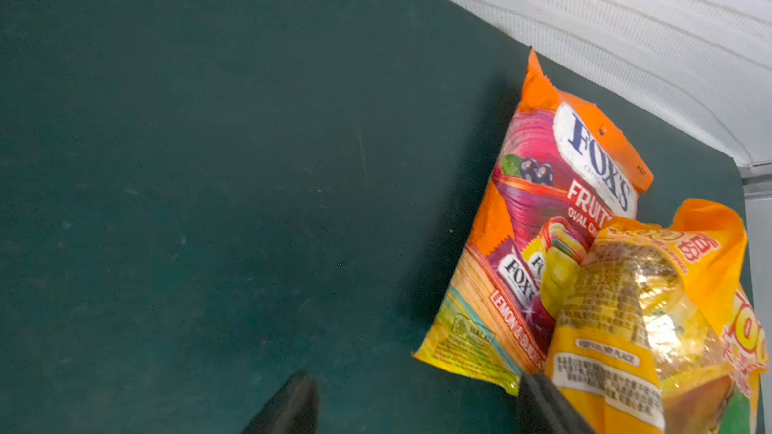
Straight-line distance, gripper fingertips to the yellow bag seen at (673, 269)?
About 12.9 centimeters

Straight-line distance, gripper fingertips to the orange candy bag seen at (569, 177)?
About 12.7 centimeters

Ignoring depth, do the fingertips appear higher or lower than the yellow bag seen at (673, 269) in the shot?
Lower

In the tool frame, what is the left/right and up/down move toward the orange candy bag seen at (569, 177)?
8.0 centimeters right, 2.5 centimeters up

